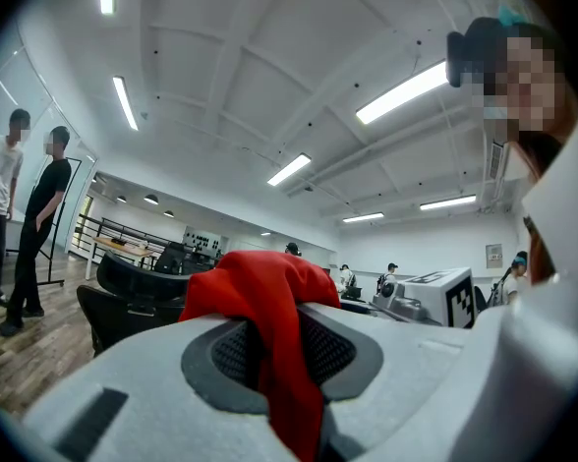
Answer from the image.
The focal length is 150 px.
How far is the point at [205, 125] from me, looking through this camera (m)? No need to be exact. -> roughly 2.66 metres
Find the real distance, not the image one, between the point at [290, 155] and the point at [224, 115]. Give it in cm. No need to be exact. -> roughly 172 centimetres
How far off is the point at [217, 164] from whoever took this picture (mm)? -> roughly 3645 millimetres
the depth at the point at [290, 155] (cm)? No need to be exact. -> roughly 331 centimetres
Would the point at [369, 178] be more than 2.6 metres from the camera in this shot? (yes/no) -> yes
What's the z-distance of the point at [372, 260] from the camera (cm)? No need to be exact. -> roughly 477 centimetres
